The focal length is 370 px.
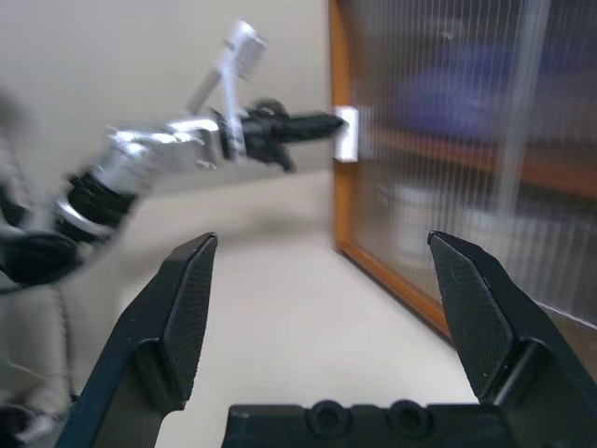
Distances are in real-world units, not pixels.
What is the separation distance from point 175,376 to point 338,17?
385 mm

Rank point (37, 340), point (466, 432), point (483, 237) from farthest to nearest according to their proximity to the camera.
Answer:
point (37, 340) → point (483, 237) → point (466, 432)

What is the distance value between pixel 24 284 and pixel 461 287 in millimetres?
388

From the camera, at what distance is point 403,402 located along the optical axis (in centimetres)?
6.2

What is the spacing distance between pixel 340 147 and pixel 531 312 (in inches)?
13.54

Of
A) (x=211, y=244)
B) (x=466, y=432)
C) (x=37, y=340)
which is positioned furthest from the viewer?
(x=37, y=340)

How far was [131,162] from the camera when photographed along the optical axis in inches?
13.41

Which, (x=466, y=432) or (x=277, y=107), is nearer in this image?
(x=466, y=432)

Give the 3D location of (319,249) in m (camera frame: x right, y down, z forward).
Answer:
(0.034, 0.034, 0.477)

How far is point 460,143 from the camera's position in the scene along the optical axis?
0.260 metres

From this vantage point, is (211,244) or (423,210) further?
(423,210)

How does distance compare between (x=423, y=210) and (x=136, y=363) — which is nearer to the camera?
(x=136, y=363)

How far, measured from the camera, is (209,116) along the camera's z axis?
0.366 m

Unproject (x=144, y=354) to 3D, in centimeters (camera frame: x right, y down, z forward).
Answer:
(-2.7, 2.4, 6.7)

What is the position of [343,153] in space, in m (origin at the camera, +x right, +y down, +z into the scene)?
(0.056, -0.076, 0.402)

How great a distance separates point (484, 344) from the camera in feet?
0.249

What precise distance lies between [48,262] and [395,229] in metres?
0.332

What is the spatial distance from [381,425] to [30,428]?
120.2 cm

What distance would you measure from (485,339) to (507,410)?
1.4 cm

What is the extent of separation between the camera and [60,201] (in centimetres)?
34.6

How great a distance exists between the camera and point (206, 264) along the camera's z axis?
9.9 cm

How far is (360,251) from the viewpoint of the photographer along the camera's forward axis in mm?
416

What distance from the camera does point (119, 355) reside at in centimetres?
6.4
